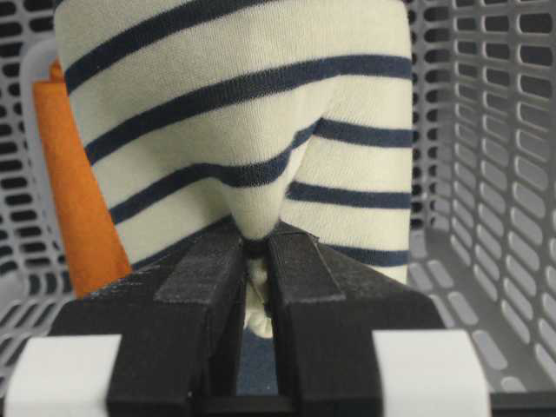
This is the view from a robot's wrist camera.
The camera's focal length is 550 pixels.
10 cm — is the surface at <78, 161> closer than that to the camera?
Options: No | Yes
No
